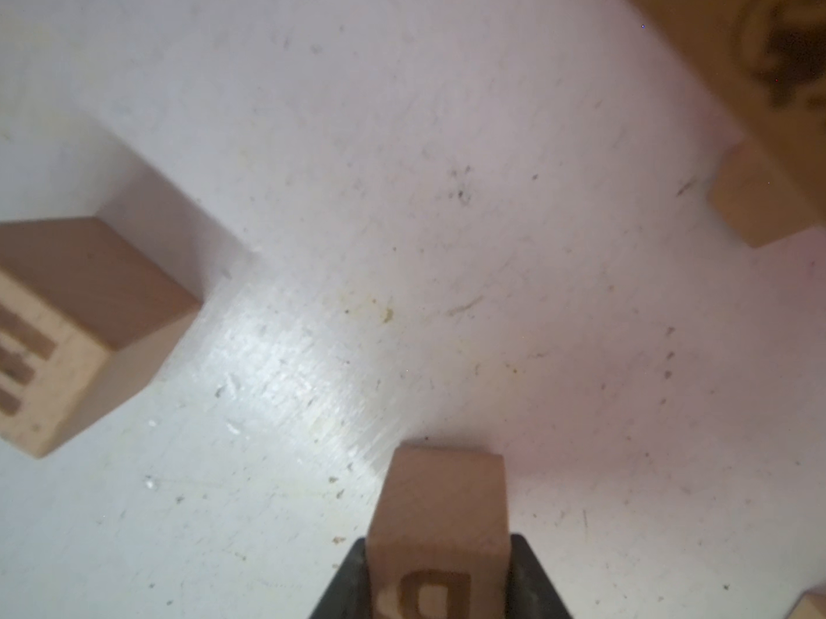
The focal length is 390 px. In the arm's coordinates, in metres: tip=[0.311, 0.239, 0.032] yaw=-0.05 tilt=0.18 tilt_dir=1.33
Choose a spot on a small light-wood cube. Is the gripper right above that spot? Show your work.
Small light-wood cube: pixel (436, 547)
Spot straight below the gripper: (447, 558)
Error right in the picture ≈ -0.003 m
Error up in the picture ≈ 0.013 m
Picture right, in the arm's axes = (cos(yaw), sin(yaw)) = (cos(-0.05), sin(-0.05)) = (0.999, -0.050)
Picture up, in the arm's axes = (-sin(yaw), cos(yaw)) = (0.050, 0.999)
Move = error right · picture right + error up · picture up = -0.003 · (0.999, -0.050) + 0.013 · (0.050, 0.999) = (-0.002, 0.013) m
Goal = tip + move = (0.311, 0.239) + (-0.002, 0.013) = (0.309, 0.252) m
Length of the move = √((-0.002)² + 0.013²) = 0.013 m
Lined up (within 0.02 m)? 0.013 < 0.02, so yes
